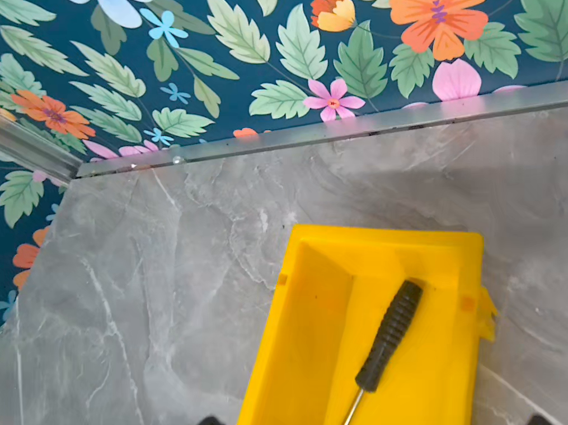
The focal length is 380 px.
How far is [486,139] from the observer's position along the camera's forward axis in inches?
11.06

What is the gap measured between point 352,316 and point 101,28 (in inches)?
12.99

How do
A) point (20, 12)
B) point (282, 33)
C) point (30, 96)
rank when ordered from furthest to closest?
point (30, 96) → point (20, 12) → point (282, 33)

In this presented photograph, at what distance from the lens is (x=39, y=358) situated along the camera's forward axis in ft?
1.609

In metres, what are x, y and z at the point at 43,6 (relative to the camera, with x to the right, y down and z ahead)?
(-0.202, -0.168, 0.386)

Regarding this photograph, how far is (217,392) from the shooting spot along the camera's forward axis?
0.330m

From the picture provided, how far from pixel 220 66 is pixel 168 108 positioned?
111mm

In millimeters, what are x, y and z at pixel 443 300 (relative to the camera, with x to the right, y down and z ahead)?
(110, 56, 241)

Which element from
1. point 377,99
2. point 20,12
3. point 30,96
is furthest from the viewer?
point 30,96

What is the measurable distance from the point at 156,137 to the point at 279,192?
0.739 feet

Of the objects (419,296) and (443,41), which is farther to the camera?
(443,41)

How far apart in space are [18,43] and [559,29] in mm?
496

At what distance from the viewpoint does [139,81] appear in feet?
1.451

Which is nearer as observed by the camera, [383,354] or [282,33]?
[383,354]

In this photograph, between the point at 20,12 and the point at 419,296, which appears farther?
the point at 20,12

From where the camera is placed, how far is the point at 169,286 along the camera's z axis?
1.374ft

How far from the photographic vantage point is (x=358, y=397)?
249 millimetres

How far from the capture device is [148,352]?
1.306 feet

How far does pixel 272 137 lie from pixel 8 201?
42.6 centimetres

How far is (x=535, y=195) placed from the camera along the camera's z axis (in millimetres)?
240

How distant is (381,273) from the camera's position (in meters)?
0.259

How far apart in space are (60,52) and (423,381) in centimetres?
44.8

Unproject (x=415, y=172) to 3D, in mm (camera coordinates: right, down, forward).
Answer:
(113, -32, 306)
